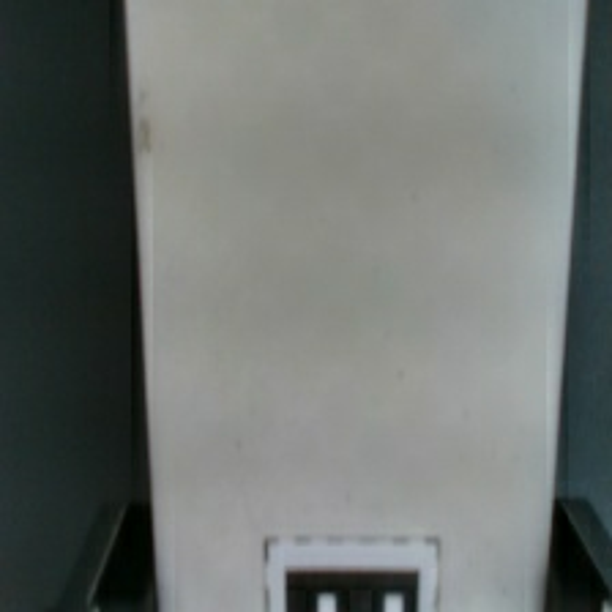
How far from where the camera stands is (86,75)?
0.117 m

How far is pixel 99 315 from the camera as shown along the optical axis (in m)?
0.123

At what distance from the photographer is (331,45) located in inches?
2.39

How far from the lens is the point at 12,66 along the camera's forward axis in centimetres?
11.6

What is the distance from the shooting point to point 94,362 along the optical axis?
12.5 centimetres

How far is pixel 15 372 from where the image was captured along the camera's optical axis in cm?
12.5

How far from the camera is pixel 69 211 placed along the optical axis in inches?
4.74

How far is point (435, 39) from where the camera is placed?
0.060 metres

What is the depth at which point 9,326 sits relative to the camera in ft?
0.405

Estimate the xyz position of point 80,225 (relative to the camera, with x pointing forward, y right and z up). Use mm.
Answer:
(121, -64, 12)
